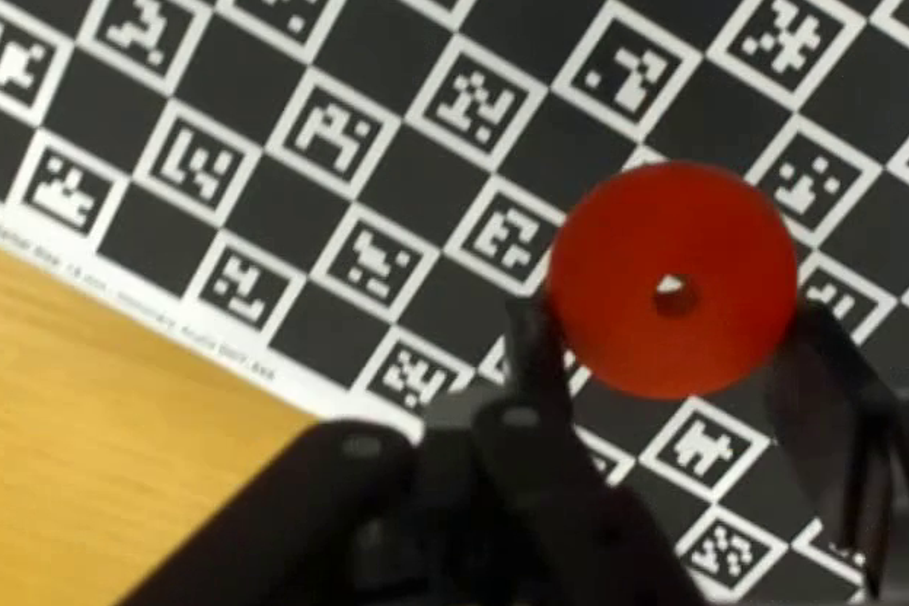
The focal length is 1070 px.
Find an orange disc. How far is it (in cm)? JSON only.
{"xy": [675, 249], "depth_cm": 15.8}
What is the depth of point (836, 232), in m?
0.202
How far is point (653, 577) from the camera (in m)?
0.091
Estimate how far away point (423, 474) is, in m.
0.123
